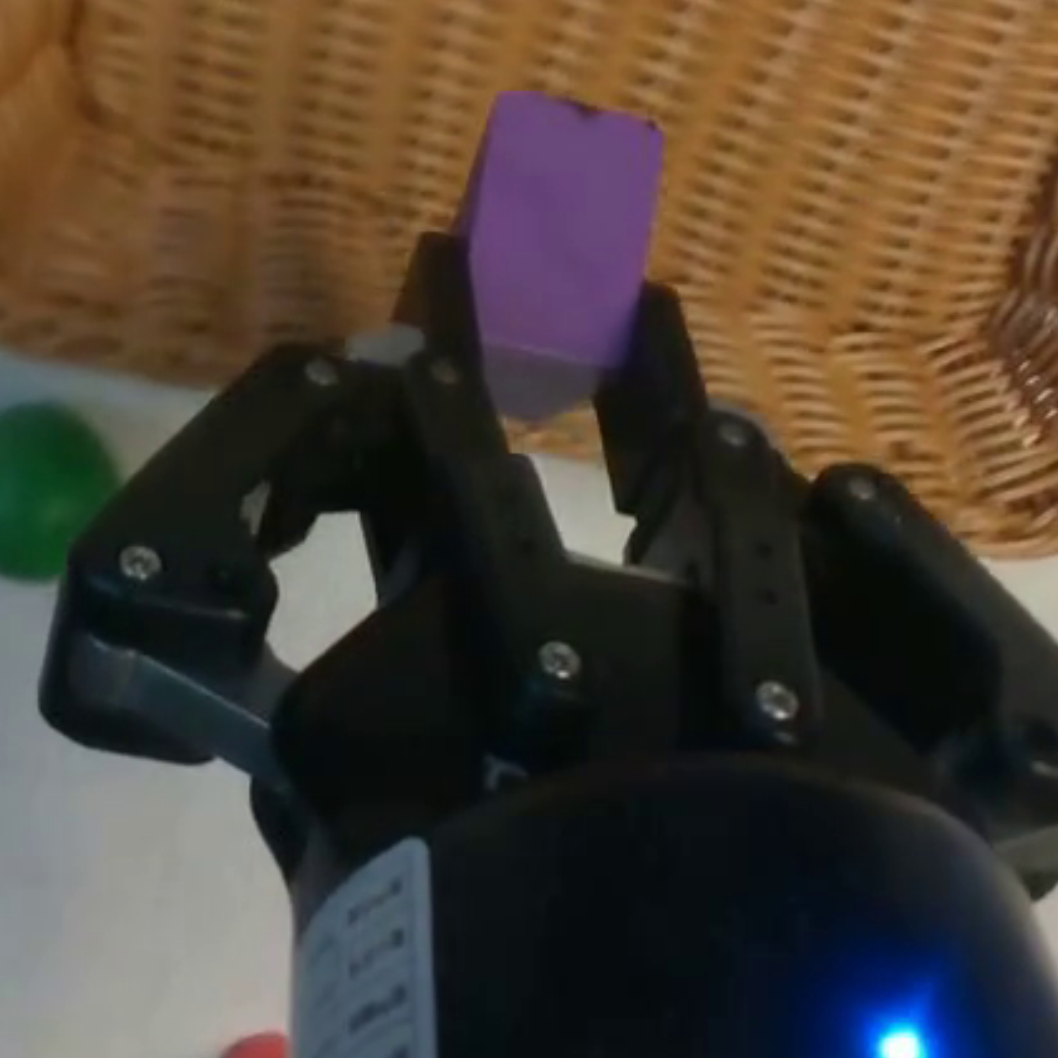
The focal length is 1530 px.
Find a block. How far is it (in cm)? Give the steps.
Pixel: (557, 248)
Edge pixels: (464, 240), (643, 282)
Size in the image = √((643 - 464)² + (282 - 240)²) = 184 px
Physical size ≈ 2.7 cm
Depth = focal length · physical size / size in the image = 1530 · 2.7 / 184 = 22.5 cm
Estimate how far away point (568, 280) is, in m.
0.219
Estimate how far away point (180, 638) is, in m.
0.151
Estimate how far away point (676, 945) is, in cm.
10.6
